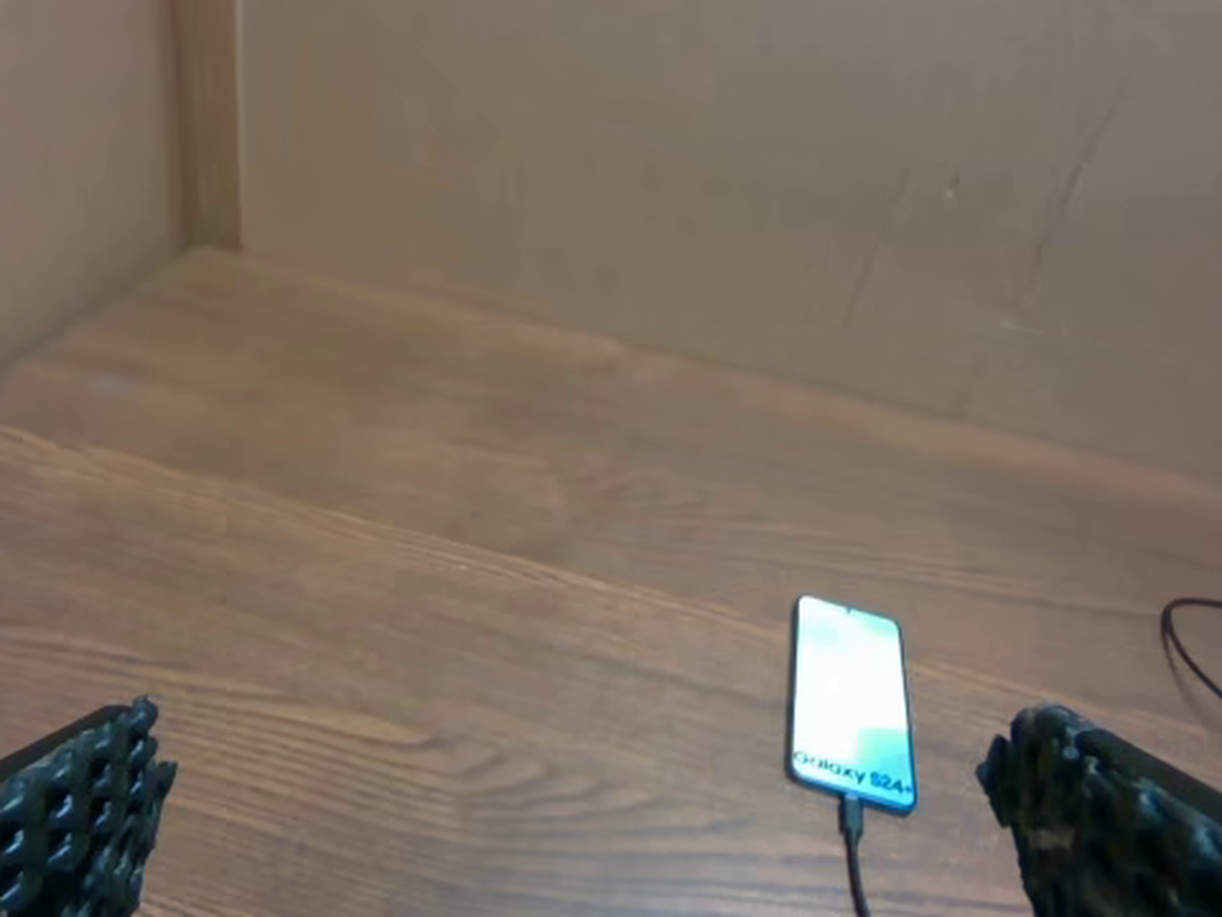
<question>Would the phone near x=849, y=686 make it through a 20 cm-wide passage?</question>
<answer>yes</answer>
